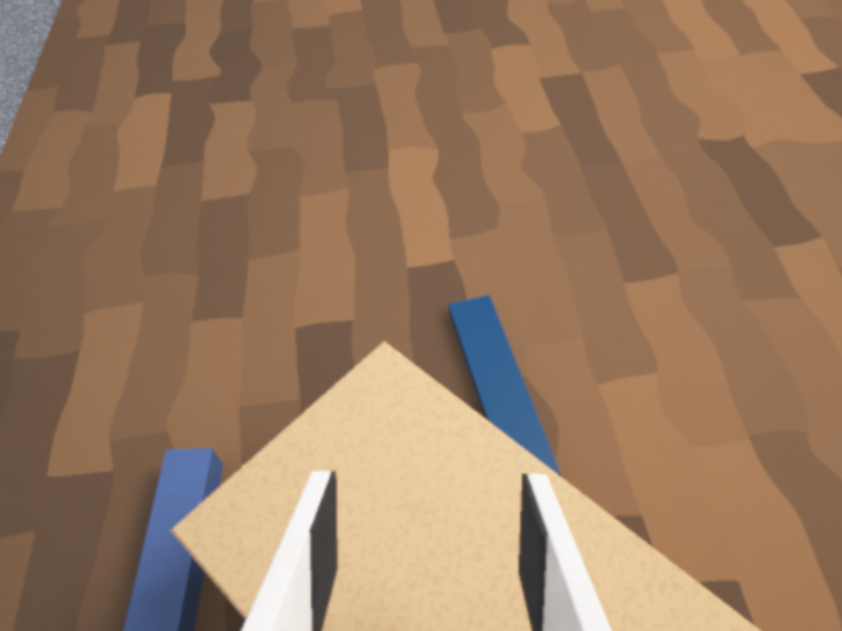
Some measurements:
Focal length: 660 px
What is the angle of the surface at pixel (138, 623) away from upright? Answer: 90°.
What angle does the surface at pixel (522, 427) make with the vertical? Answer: 90°.
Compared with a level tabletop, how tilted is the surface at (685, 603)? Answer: 0°.
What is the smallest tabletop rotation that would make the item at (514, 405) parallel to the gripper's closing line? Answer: 75°.
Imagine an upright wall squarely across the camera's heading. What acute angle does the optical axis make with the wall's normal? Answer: 53°.
